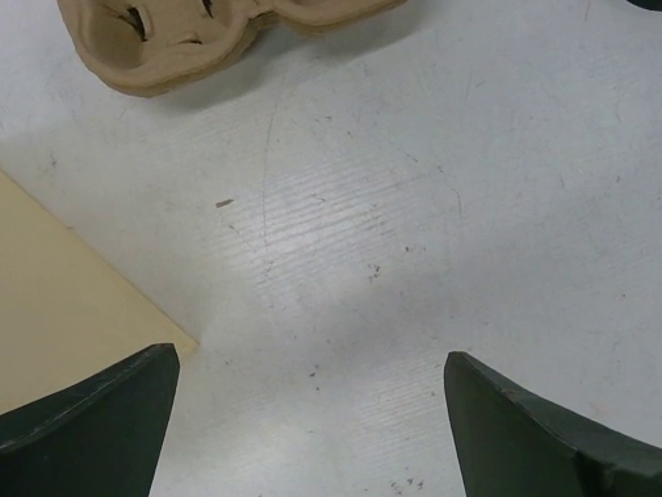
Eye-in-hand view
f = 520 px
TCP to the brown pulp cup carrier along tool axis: 25 centimetres
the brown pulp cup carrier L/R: left
